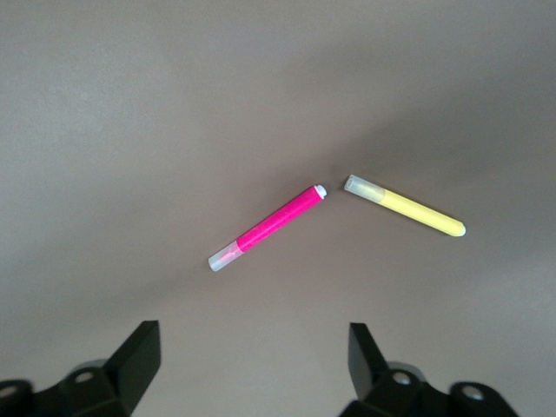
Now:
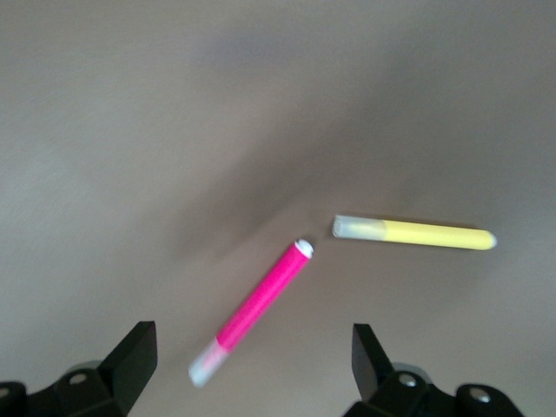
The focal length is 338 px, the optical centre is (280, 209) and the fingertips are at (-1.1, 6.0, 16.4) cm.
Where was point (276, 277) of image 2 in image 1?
[294, 206]
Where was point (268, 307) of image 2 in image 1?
[281, 227]
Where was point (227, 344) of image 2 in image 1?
[243, 246]
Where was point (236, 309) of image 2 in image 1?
[256, 224]
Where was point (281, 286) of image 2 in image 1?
[296, 214]
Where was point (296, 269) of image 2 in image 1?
[310, 205]
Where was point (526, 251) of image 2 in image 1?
[488, 248]
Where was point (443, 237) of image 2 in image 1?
[426, 216]
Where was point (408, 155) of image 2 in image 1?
[417, 145]
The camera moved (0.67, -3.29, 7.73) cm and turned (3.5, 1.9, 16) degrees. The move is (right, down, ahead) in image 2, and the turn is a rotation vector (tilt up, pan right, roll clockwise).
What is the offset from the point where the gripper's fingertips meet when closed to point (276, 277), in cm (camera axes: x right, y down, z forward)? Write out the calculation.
Same point in image 1: (294, 206)
Lens distortion: small
Without the rotation = (294, 206) rotated by (-3.5, -1.9, -16) degrees = (284, 224)
Shift in y = 224 - 277 = -53 px
Pixels from centre = 224 - 209 = 15 px
Depth = (focal length * move down - pixels from centre * move ahead) / shift = (338 * (-3.29) - 15 * 7.73) / (-53) = (-1112.02 - 115.95) / (-53) = -1227.97 / (-53) = 23.2 cm
Right of the camera = (x - centre x) * depth / focal length = (276 - 280) * 23.2 / 338 = -0.3 cm
Down from the camera = (y - centre y) * depth / focal length = (277 - 209) * 23.2 / 338 = 4.7 cm
From the fingertips = (right, down, depth) - fingertips = (-0.3, 4.7, 23.2) - (-1.1, 6.0, 16.4) = (0.8, -1.3, 6.8) cm
Between the fingers? no
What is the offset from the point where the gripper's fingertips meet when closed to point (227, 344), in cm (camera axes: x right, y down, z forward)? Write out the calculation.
Same point in image 1: (243, 246)
Lens distortion: small
Without the rotation = (243, 246) rotated by (-3.5, -1.9, -16) degrees = (246, 277)
Shift in y = 277 - 344 = -67 px
Pixels from centre = 277 - 209 = 68 px
Depth = (focal length * move down - pixels from centre * move ahead) / shift = (338 * (-3.29) - 68 * 7.73) / (-67) = (-1112.02 - 525.64) / (-67) = -1637.66 / (-67) = 24.4 cm
Right of the camera = (x - centre x) * depth / focal length = (227 - 280) * 24.4 / 338 = -3.8 cm
Down from the camera = (y - centre y) * depth / focal length = (344 - 209) * 24.4 / 338 = 9.7 cm
From the fingertips = (right, down, depth) - fingertips = (-3.8, 9.7, 24.4) - (-1.1, 6.0, 16.4) = (-2.7, 3.7, 8.0) cm
Between the fingers? no
